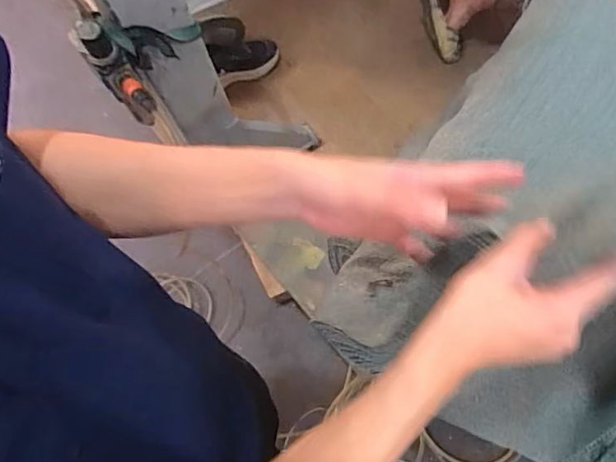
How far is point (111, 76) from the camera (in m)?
0.790
